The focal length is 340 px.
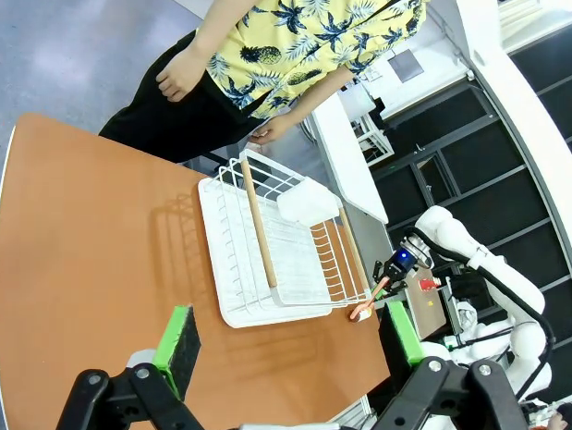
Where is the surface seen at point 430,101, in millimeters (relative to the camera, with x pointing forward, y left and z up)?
(3912, -1870, 1480)

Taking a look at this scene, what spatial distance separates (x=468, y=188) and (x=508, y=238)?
76.2 centimetres

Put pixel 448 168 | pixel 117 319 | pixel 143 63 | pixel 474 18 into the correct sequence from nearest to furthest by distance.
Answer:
pixel 117 319 < pixel 143 63 < pixel 474 18 < pixel 448 168

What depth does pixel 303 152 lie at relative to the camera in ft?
9.502

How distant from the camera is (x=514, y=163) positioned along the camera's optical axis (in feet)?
10.630

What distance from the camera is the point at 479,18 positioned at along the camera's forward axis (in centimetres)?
276.3

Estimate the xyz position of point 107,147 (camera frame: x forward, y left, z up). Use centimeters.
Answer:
(52.3, 31.2, 11.9)

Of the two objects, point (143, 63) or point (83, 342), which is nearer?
point (83, 342)

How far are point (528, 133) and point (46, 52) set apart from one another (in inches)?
174.80

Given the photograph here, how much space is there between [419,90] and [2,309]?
445.8 cm

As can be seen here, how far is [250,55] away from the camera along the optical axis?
2.376 feet

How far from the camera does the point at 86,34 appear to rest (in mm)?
1654

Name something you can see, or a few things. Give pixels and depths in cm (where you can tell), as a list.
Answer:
- whole rack [277,247]
- desk [83,243]: 41.8 cm
- roller [364,312]: 103.1 cm

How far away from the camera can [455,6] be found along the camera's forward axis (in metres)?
2.635

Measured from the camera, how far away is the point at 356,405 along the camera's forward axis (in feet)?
3.245

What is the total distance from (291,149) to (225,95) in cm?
193.9

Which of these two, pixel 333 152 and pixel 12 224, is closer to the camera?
pixel 12 224

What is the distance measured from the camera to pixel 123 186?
1.717ft
